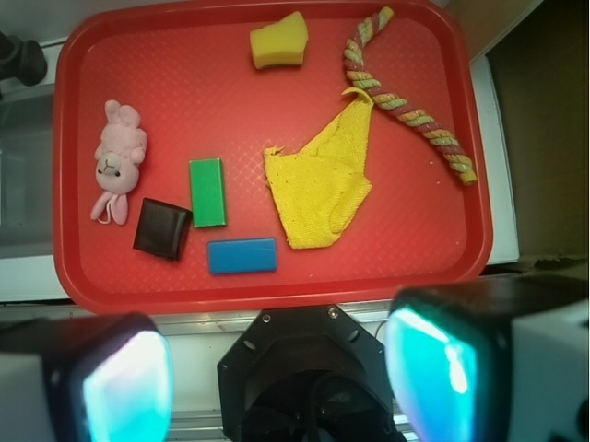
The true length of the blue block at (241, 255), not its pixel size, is 0.06 m.
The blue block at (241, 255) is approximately 0.03 m in width.
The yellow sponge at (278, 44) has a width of 0.06 m.
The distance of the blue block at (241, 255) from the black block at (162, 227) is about 0.08 m.
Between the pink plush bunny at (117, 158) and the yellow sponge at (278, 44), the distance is 0.19 m.
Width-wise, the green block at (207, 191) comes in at 0.03 m.
